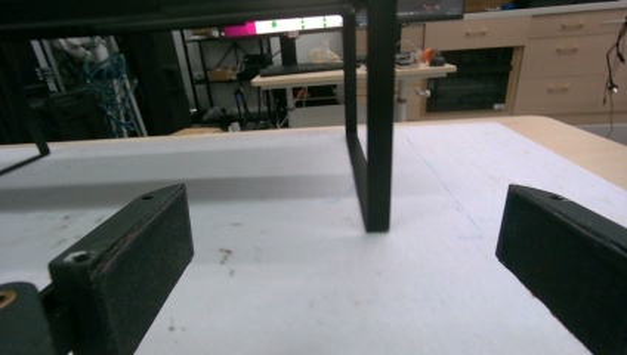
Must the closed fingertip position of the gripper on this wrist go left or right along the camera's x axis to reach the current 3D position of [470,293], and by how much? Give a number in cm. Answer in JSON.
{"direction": "right", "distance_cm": 6.7}

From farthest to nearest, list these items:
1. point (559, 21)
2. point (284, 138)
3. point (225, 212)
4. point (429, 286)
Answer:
point (559, 21)
point (284, 138)
point (225, 212)
point (429, 286)

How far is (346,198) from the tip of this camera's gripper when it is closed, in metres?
0.139

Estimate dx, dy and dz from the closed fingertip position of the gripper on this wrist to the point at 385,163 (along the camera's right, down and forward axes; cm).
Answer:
(3.2, -1.4, 7.1)

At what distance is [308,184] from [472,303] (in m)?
0.161

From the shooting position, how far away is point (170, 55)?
7.320 feet

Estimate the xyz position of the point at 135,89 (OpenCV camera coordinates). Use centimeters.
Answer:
(-124.0, -61.1, 223.0)

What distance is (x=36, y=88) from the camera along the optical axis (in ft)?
5.521

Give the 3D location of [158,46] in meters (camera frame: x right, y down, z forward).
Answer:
(-1.039, -0.881, 2.157)

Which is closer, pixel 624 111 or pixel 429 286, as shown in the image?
pixel 429 286

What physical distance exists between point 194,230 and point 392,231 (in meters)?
0.135

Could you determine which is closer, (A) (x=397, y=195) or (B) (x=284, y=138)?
(A) (x=397, y=195)

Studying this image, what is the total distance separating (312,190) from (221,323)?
0.457 ft

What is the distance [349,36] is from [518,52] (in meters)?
2.466

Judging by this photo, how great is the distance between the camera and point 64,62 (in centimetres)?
208.9

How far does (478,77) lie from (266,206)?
259.5 centimetres

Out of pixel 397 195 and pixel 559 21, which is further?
pixel 559 21

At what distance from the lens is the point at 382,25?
0.509 ft

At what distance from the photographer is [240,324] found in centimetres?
14.7

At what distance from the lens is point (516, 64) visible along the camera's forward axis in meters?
2.266

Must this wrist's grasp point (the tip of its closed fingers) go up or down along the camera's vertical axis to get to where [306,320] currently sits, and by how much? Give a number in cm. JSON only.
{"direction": "down", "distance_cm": 5.9}

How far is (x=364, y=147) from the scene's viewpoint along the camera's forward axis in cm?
35.5

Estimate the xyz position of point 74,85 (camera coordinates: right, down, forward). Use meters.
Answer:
(-1.563, -0.604, 2.091)

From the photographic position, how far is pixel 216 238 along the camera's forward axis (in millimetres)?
212

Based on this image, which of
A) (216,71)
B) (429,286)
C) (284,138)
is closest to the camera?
(429,286)

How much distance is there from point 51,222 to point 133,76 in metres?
2.346

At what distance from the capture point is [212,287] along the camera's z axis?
17.1 centimetres
